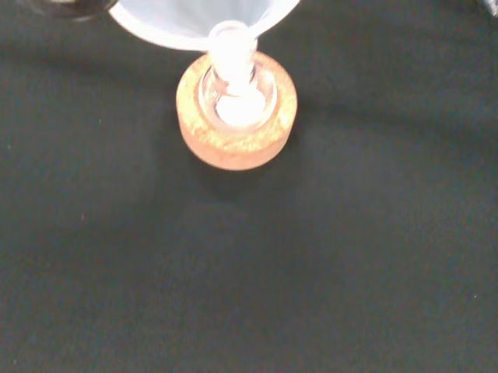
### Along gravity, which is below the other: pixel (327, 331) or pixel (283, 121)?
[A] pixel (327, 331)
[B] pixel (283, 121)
A

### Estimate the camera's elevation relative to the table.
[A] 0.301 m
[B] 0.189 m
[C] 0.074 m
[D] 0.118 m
A

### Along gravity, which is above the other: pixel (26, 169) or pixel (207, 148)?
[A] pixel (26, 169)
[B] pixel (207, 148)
B

